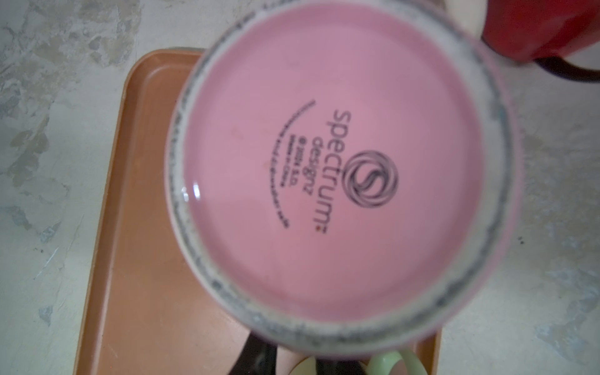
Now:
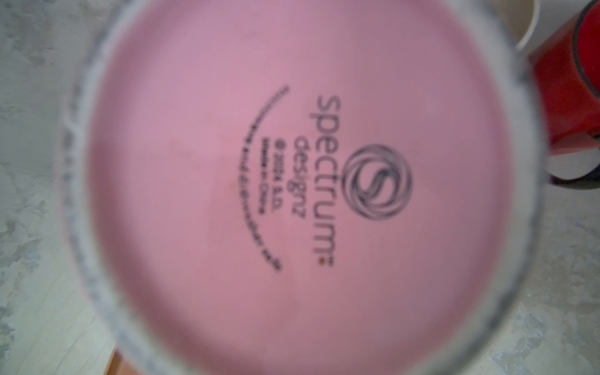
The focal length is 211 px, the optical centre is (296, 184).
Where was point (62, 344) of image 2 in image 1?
out of view
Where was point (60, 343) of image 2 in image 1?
out of view
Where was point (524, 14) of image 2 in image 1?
out of view
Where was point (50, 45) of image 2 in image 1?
out of view
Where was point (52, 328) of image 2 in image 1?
out of view
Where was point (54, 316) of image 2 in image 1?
out of view
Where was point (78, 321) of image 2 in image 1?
out of view
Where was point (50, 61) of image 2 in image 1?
out of view
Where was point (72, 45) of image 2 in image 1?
out of view
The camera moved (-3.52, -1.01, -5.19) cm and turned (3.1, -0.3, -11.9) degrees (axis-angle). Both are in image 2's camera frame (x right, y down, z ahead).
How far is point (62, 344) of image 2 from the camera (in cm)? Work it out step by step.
In image 1: out of view, so can't triangulate
Depth ≈ 24.2 cm
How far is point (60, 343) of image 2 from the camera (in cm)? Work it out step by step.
In image 1: out of view, so can't triangulate
Depth ≈ 24.2 cm
